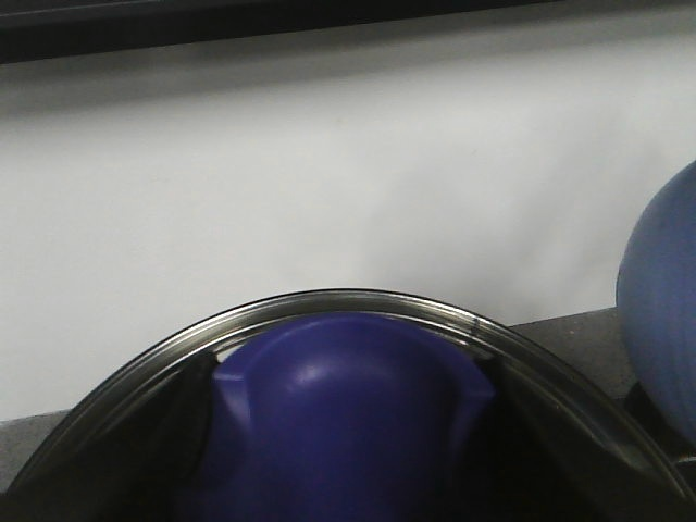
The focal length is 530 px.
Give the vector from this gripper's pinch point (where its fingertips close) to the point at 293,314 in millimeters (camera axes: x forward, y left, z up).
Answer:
(36, 15, 12)

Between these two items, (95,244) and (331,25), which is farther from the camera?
(95,244)

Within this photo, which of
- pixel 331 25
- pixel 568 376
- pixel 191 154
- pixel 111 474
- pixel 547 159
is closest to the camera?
pixel 111 474

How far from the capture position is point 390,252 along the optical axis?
43.8 cm

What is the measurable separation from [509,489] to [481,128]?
0.329 m

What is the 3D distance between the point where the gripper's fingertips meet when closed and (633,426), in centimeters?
7.8

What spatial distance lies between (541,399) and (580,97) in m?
0.356

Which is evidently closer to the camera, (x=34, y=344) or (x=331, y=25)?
(x=331, y=25)

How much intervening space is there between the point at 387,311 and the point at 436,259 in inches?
11.97

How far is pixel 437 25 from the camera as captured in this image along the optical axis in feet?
1.132

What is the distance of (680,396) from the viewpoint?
0.782 feet

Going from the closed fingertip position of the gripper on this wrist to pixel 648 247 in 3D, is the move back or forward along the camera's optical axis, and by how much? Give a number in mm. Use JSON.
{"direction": "forward", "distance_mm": 137}

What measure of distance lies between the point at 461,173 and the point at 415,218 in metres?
0.049

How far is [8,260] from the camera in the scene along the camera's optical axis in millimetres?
373

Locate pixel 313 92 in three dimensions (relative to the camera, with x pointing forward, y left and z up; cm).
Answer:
(35.2, 2.3, 9.6)

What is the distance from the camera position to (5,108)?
1.045 feet

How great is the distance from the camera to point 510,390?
0.313ft

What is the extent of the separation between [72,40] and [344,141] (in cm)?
17.7

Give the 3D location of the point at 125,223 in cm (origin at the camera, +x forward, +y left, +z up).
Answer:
(37.5, 15.5, 1.1)

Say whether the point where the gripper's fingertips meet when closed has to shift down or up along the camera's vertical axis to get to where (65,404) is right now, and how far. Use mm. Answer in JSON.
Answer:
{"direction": "down", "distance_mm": 106}

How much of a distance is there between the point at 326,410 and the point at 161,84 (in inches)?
11.07

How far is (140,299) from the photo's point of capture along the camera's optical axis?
41.4 cm

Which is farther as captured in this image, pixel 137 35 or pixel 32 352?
pixel 32 352

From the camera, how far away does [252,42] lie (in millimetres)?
327

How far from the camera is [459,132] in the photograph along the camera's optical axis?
0.389m

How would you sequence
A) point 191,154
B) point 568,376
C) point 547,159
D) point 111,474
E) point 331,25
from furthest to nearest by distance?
point 547,159 > point 191,154 > point 331,25 > point 568,376 > point 111,474

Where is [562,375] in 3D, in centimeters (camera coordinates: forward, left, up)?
(14.4, -5.7, -3.6)
